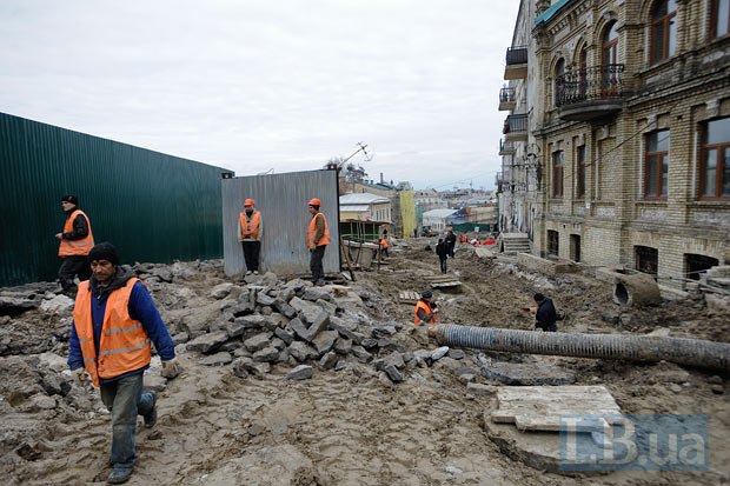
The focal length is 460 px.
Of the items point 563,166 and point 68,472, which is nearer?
point 68,472

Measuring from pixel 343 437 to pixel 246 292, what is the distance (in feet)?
11.0

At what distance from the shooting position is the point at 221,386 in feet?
17.5

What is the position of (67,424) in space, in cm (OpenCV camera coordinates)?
(-281, 172, 431)

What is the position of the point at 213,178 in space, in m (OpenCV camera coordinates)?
(-5.79, -2.48, 17.42)

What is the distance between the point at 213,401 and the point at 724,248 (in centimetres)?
1066

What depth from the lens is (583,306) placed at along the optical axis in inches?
459

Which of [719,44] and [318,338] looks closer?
[318,338]

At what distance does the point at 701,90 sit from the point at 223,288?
38.1 feet

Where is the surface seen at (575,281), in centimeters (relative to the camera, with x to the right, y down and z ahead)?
(646, 119, 1399)

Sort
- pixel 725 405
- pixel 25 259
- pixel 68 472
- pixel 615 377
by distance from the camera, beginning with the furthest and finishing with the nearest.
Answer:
pixel 25 259, pixel 615 377, pixel 725 405, pixel 68 472

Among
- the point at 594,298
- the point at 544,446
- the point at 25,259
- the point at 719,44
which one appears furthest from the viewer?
the point at 594,298

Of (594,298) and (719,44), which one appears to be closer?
(719,44)

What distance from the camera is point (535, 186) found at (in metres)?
21.6

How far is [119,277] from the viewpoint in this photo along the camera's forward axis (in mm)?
3604

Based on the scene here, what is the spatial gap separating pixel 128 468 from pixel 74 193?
8236mm

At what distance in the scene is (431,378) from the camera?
20.5 ft

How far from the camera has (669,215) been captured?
1183 cm

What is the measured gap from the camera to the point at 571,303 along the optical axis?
40.2 ft

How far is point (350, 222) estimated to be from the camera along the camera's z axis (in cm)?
2198

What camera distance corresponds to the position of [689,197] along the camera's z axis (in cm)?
1112

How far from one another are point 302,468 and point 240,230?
7.30 meters

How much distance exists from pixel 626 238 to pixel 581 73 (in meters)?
5.49
